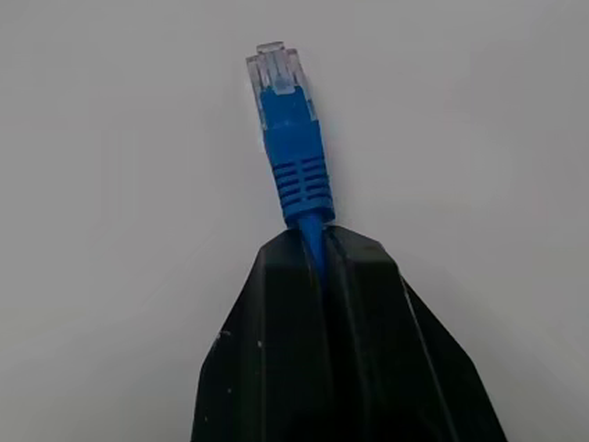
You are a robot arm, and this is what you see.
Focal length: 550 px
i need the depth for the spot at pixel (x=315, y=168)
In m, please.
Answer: Approximately 0.103 m
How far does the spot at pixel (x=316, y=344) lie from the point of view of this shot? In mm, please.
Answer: Approximately 64 mm
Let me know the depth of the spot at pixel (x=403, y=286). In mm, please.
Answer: Approximately 74 mm
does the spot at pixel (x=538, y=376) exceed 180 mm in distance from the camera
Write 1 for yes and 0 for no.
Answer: 0
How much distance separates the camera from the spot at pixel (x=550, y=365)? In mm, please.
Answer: Approximately 104 mm
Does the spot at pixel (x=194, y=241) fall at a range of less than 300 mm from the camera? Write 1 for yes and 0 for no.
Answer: 1
